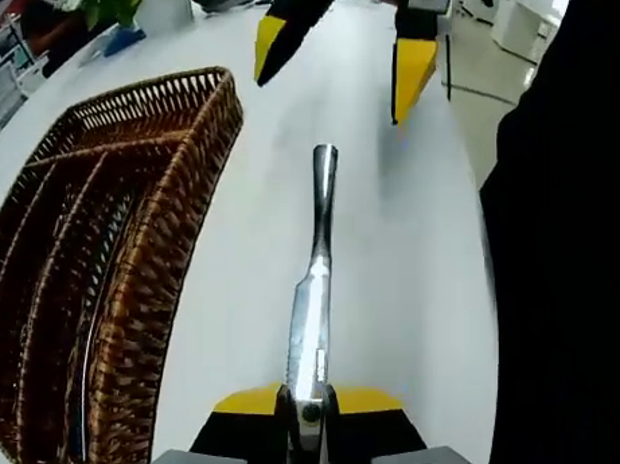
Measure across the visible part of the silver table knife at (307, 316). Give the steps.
Real size ≈ 2.0 cm
Opposite edges: (291, 315), (329, 318)
Apparent size = √((329 − 291)² + (318 − 315)²) = 38 px
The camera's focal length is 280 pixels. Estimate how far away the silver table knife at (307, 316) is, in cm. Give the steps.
Depth = focal length × real size / apparent size = 280 × 2.0 / 38 = 14.7 cm
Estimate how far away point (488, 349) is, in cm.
13.7
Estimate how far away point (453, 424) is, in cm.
12.3
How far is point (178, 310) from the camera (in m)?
0.165
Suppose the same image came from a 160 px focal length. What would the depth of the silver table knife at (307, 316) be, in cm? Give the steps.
Depth = focal length × real size / apparent size = 160 × 2.0 / 38 = 8.4 cm
